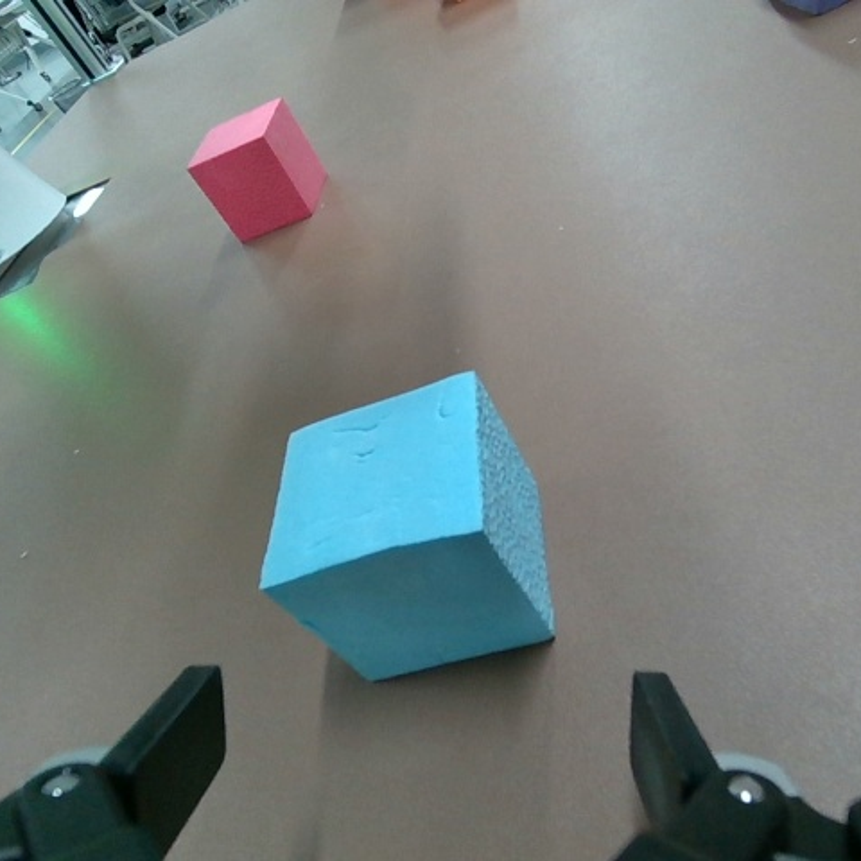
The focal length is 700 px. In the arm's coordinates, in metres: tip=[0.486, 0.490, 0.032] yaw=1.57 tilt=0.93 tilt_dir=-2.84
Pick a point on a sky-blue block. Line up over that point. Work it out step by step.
Sky-blue block: at (406, 556)
Spot straight below the gripper: (497, 742)
Error right in the image ≈ -0.003 m
Error up in the image ≈ 0.028 m
Image right, in the arm's axes = (cos(yaw), sin(yaw)) = (cos(1.57), sin(1.57)) = (0.001, 1.000)
Image up, in the arm's axes = (-sin(yaw), cos(yaw)) = (-1.000, 0.001)
Move = error right × image right + error up × image up = -0.003 × (0.001, 1.000) + 0.028 × (-1.000, 0.001) = (-0.028, -0.003) m
New position = tip + move = (0.486, 0.490) + (-0.028, -0.003) = (0.458, 0.487) m
Length of the move = √((-0.028)² + (-0.003)²) = 0.028 m
Lined up before the move (within 0.02 m)? 0.028 ≥ 0.02, so no
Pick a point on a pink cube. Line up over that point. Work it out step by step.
Pink cube: at (257, 169)
Spot straight below the gripper: (497, 742)
Error right in the image ≈ -0.137 m
Error up in the image ≈ 0.362 m
Image right, in the arm's axes = (cos(yaw), sin(yaw)) = (cos(1.57), sin(1.57)) = (0.001, 1.000)
Image up, in the arm's axes = (-sin(yaw), cos(yaw)) = (-1.000, 0.001)
Move = error right × image right + error up × image up = -0.137 × (0.001, 1.000) + 0.362 × (-1.000, 0.001) = (-0.362, -0.137) m
New position = tip + move = (0.486, 0.490) + (-0.362, -0.137) = (0.124, 0.353) m
Length of the move = √((-0.362)² + (-0.137)²) = 0.387 m
Lined up before the move (within 0.02 m)? 0.387 ≥ 0.02, so no
